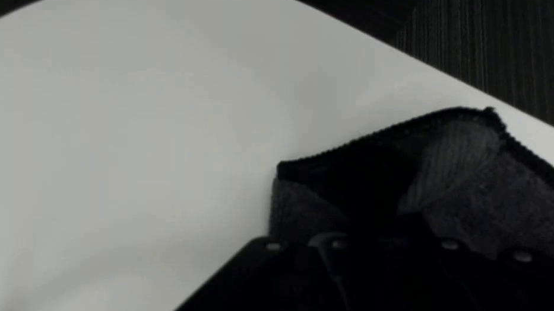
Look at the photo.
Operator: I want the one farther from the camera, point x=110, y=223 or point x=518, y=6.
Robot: point x=518, y=6
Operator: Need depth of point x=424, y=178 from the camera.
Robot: about 150 millimeters
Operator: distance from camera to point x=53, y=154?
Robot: about 199 millimeters
